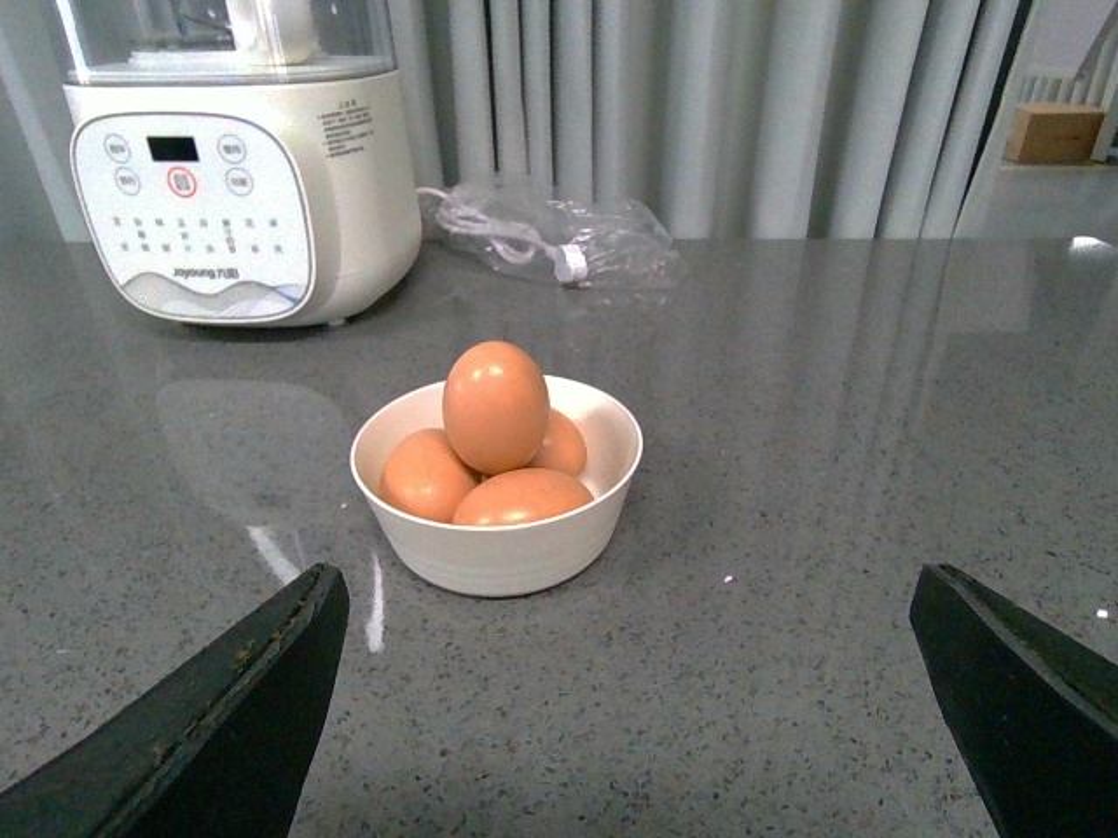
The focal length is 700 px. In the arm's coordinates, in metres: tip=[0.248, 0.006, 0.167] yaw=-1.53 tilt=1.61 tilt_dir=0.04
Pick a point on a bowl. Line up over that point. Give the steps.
Bowl: at (498, 559)
Going straight down, the gripper lands: below the image
Error right in the image: about -0.034 m
Error up in the image: about 0.121 m
Image right, in the arm's axes = (cos(yaw), sin(yaw)) = (cos(-1.53), sin(-1.53)) = (0.041, -0.999)
Image up, in the arm's axes = (-sin(yaw), cos(yaw)) = (0.999, 0.041)
Move = error right * image right + error up * image up = -0.034 * (0.041, -0.999) + 0.121 * (0.999, 0.041) = (0.119, 0.039) m
Goal = tip + move = (0.248, 0.006) + (0.119, 0.039) = (0.367, 0.045) m
Length of the move = sqrt(0.119^2 + 0.039^2) = 0.125 m
Lined up before moving (within 0.02 m)? 0.125 >= 0.02, so no
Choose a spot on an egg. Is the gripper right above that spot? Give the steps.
Egg: at (493, 407)
Going straight down, the gripper lands: below the image
Error right in the image: about -0.036 m
Error up in the image: about 0.159 m
Image right, in the arm's axes = (cos(yaw), sin(yaw)) = (cos(-1.53), sin(-1.53)) = (0.041, -0.999)
Image up, in the arm's axes = (-sin(yaw), cos(yaw)) = (0.999, 0.041)
Move = error right * image right + error up * image up = -0.036 * (0.041, -0.999) + 0.159 * (0.999, 0.041) = (0.157, 0.042) m
Goal = tip + move = (0.248, 0.006) + (0.157, 0.042) = (0.405, 0.048) m
Length of the move = sqrt(0.157^2 + 0.042^2) = 0.163 m
Lined up (within 0.02 m)? 0.163 >= 0.02, so no
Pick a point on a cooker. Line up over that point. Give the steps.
Cooker: at (236, 175)
Going straight down, the gripper lands: below the image
Error right in the image: about -0.207 m
Error up in the image: about 0.367 m
Image right, in the arm's axes = (cos(yaw), sin(yaw)) = (cos(-1.53), sin(-1.53)) = (0.041, -0.999)
Image up, in the arm's axes = (-sin(yaw), cos(yaw)) = (0.999, 0.041)
Move = error right * image right + error up * image up = -0.207 * (0.041, -0.999) + 0.367 * (0.999, 0.041) = (0.358, 0.222) m
Goal = tip + move = (0.248, 0.006) + (0.358, 0.222) = (0.606, 0.228) m
Length of the move = sqrt(0.358^2 + 0.222^2) = 0.421 m
Lined up before moving (within 0.02 m)? 0.421 >= 0.02, so no
